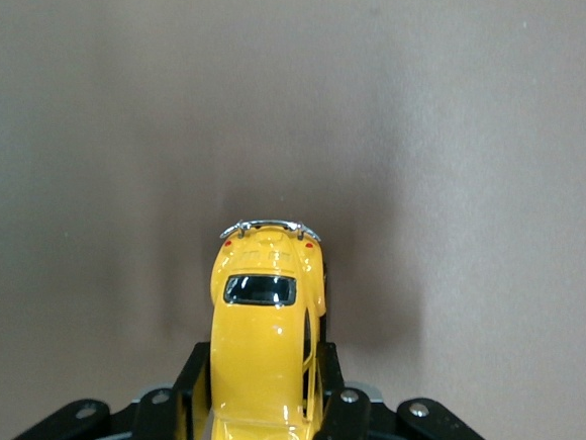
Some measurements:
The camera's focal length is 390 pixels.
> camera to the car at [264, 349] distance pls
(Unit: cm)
12.7
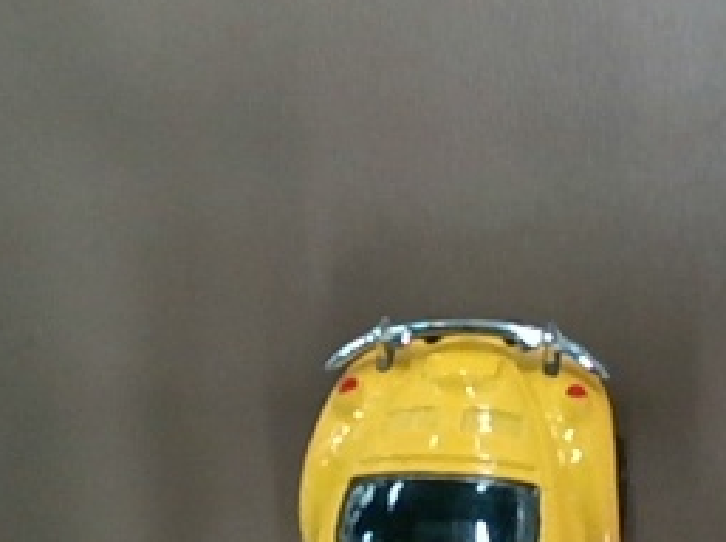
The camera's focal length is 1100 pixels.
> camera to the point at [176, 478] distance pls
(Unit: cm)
18.0
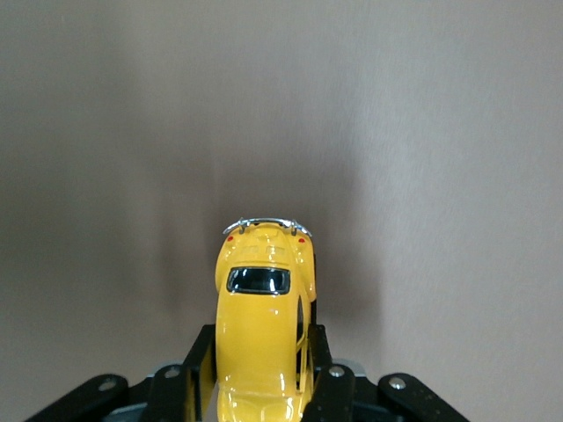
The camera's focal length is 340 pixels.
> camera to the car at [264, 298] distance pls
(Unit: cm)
13.1
